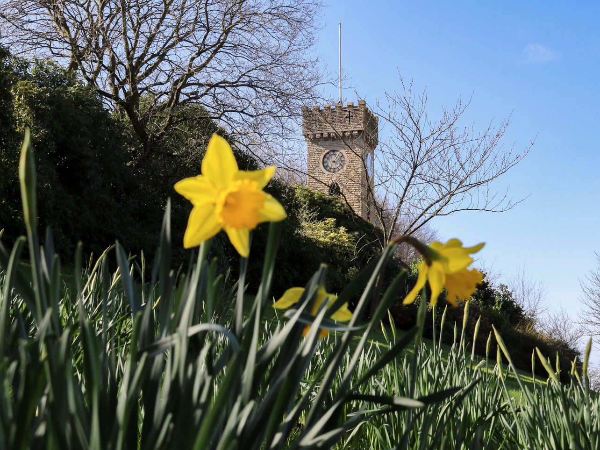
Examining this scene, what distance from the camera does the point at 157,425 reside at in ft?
1.76

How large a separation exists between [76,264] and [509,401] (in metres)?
1.16

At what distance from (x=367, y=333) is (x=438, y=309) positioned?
351 inches

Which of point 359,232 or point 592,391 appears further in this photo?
point 359,232

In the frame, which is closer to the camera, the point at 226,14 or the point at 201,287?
the point at 201,287

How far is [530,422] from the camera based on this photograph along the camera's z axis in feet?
3.93

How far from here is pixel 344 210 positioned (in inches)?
670

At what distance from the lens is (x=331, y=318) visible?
686 millimetres

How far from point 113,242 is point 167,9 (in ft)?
14.6

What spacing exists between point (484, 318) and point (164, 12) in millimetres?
8523

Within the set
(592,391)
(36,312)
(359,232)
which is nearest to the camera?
(36,312)

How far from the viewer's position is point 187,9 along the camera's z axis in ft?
28.3

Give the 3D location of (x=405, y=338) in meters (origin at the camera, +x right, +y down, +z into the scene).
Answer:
(0.14, 0.15, 0.61)

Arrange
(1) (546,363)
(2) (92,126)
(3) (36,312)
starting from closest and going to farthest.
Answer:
(3) (36,312) < (1) (546,363) < (2) (92,126)

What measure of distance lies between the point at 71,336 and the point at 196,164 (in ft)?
26.0

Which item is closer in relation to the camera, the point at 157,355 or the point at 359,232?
the point at 157,355

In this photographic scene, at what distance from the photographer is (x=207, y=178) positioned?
52cm

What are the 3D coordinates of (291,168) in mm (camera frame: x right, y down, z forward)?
(-169, -1098, 9124)

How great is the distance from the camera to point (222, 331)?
46 centimetres

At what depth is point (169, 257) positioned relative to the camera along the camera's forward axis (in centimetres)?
59

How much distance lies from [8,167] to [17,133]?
1.97 feet

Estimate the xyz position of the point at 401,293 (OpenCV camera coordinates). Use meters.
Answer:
(2.32, 1.57, 10.71)

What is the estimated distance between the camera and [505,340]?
30.7ft
